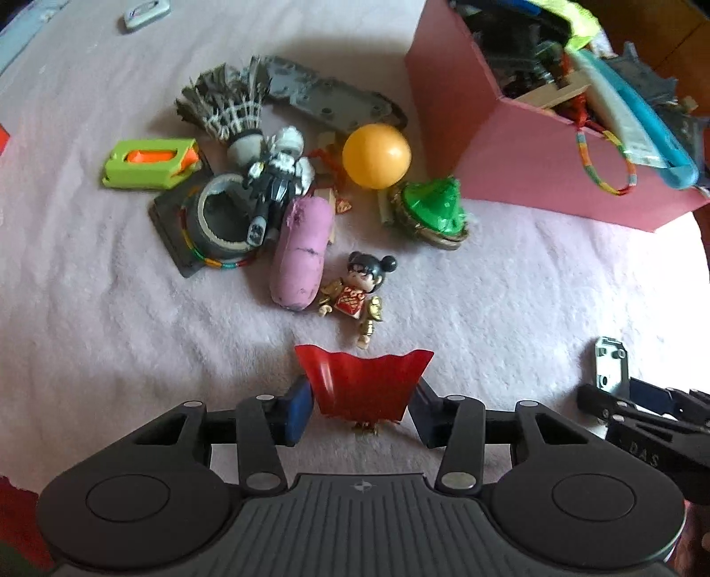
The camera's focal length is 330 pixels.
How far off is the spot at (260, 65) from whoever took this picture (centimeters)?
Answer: 18 centimeters
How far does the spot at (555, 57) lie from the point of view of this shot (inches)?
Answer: 6 inches
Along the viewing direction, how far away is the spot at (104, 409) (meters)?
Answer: 0.15 meters
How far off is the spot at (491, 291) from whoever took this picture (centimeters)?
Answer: 20 centimeters
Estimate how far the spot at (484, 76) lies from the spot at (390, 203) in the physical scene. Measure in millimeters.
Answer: 94 millimeters
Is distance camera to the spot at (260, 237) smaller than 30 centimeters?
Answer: yes
